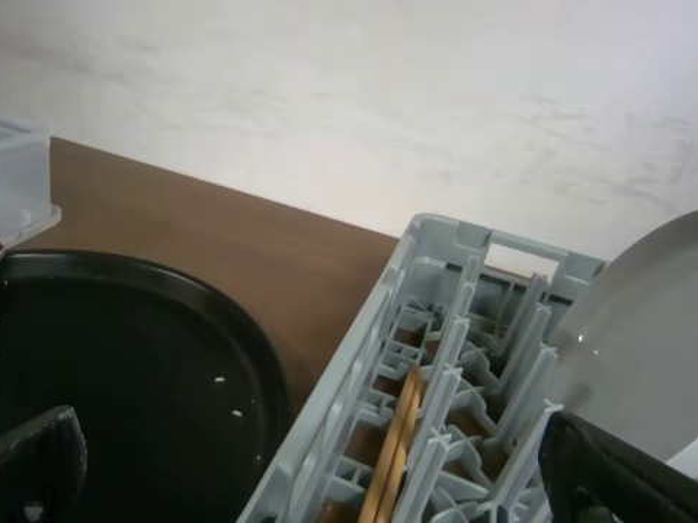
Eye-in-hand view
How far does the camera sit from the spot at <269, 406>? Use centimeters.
approximately 32.3cm
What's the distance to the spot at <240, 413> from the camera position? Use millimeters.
approximately 319mm
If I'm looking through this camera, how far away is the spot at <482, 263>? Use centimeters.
approximately 44.1cm
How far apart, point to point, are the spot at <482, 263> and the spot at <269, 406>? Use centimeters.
approximately 23.2cm
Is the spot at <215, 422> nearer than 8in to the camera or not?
nope
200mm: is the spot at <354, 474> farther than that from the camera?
yep
